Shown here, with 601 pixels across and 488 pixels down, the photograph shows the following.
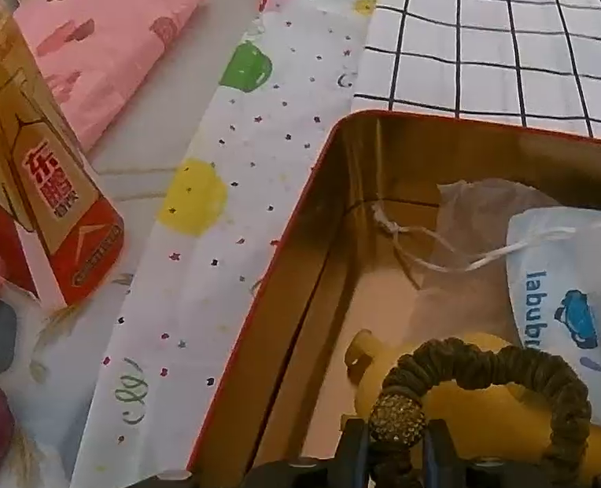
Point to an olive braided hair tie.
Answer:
(503, 371)

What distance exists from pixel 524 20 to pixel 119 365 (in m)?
0.36

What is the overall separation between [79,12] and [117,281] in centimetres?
30.0

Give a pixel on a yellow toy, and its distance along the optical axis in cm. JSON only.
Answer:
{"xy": [479, 411], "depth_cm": 14.9}

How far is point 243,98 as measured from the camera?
0.37m

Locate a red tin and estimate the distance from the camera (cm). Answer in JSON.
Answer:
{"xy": [282, 273], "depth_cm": 20.7}

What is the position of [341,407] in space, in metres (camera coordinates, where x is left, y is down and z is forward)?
(-0.016, 0.066, 0.230)

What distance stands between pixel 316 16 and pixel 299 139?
0.14 meters

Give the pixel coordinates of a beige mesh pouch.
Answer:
[479,210]

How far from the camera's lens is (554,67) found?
352 millimetres

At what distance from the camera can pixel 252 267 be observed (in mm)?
282

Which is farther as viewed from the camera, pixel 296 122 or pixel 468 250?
pixel 296 122

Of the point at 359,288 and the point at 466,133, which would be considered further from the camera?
the point at 359,288

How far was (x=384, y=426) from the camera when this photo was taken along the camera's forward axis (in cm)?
14.0

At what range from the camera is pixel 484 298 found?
23.4cm

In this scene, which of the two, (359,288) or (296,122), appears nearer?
(359,288)

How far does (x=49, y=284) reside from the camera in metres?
0.27

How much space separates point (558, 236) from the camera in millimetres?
203

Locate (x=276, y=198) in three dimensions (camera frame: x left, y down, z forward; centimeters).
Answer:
(1.3, -2.4, 31.0)

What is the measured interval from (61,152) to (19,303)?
0.324ft

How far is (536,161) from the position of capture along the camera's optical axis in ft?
0.76
